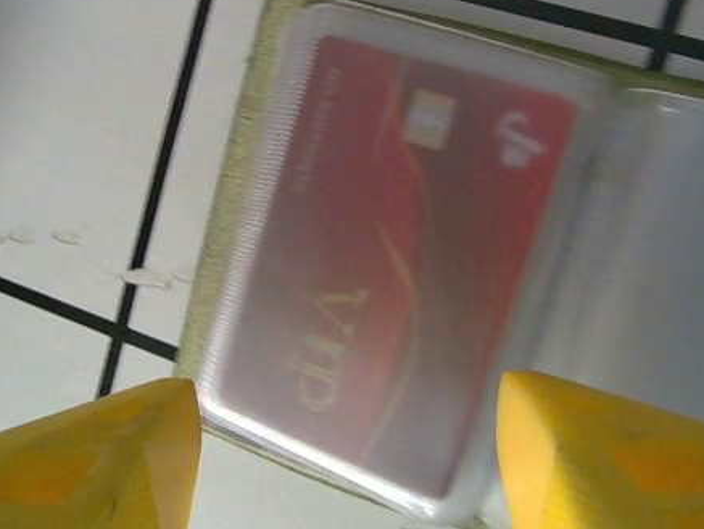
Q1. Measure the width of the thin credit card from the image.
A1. 55 millimetres

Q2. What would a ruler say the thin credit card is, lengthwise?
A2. 86 millimetres

